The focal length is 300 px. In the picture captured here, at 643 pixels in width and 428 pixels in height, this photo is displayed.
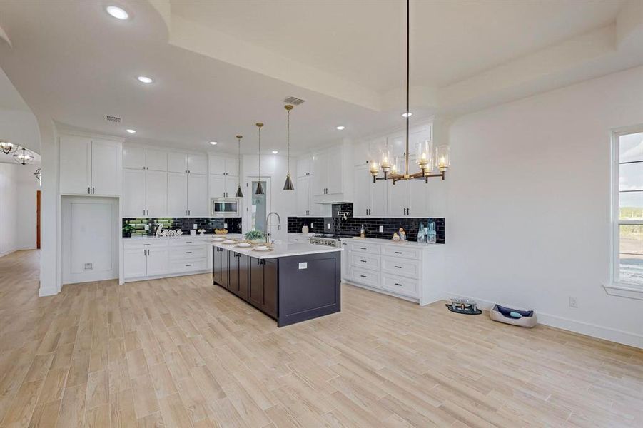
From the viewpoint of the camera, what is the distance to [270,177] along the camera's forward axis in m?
7.38

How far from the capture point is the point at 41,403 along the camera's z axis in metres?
2.17

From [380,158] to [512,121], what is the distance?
7.24 ft

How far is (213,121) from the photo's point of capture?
15.6 ft

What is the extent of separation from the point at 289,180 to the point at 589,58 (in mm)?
3501

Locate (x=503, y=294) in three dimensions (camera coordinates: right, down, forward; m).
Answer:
(2.45, 1.08, 4.08)

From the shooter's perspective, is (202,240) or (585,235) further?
(202,240)

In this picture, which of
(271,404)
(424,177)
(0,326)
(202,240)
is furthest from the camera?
(202,240)

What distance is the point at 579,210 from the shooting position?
340 centimetres

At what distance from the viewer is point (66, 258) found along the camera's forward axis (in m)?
5.67

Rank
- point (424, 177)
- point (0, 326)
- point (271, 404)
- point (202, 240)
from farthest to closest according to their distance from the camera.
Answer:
point (202, 240) → point (0, 326) → point (424, 177) → point (271, 404)

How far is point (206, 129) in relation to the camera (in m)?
5.19

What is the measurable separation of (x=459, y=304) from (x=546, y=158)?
85.4 inches

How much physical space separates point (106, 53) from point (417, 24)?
9.32 feet

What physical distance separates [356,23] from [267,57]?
1.01m

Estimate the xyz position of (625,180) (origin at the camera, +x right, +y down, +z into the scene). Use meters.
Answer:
(3.21, -0.36, 3.20)

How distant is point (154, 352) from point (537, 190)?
183 inches

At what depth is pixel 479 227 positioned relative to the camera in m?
4.36

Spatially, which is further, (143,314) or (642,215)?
(143,314)

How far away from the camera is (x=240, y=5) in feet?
8.29

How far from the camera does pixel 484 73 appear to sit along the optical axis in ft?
12.2

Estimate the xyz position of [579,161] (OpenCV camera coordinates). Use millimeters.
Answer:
(2895, -589, 3408)
